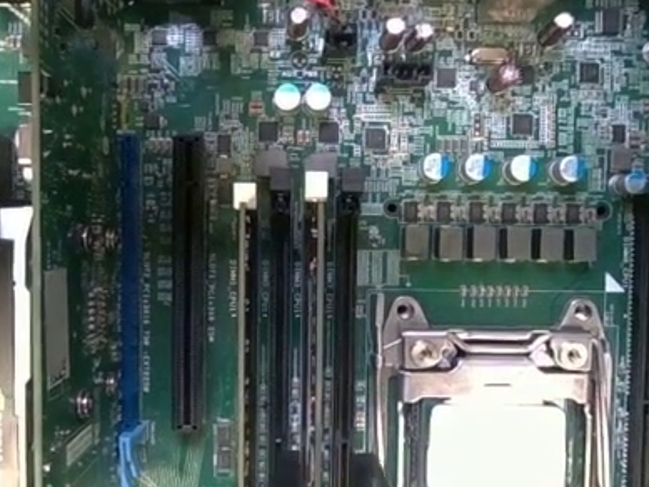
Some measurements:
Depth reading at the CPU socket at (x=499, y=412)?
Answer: Roughly 20.5 cm.
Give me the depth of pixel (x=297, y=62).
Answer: Roughly 20.7 cm.
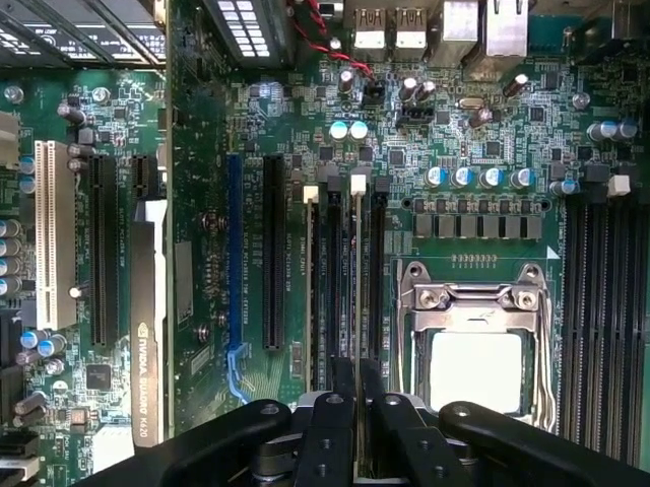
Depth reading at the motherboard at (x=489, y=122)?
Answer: Roughly 18.9 cm.
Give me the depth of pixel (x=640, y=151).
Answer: Roughly 18.9 cm.
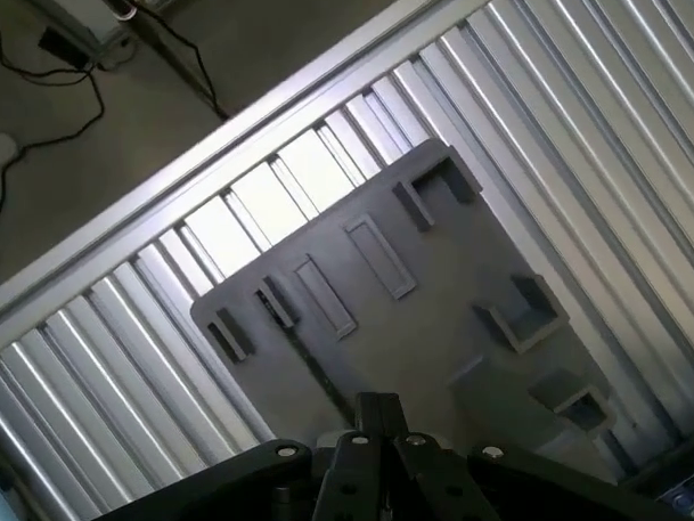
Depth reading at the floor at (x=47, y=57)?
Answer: Roughly 118.4 cm.
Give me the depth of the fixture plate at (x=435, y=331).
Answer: Roughly 30.1 cm.
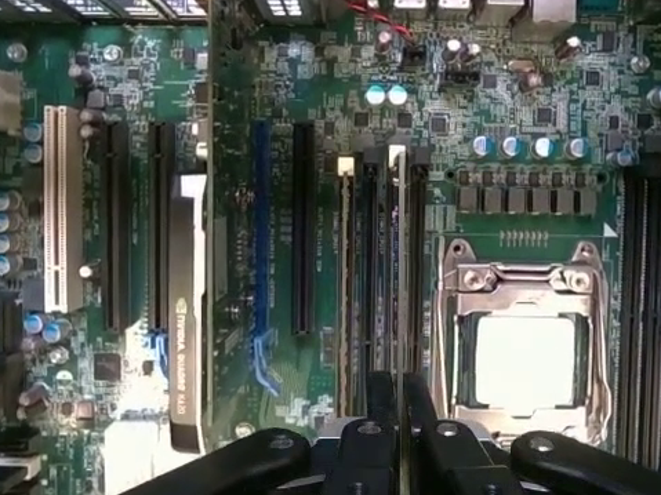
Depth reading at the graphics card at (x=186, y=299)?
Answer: Roughly 17.2 cm.
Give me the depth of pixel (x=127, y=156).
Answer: Roughly 23.7 cm.
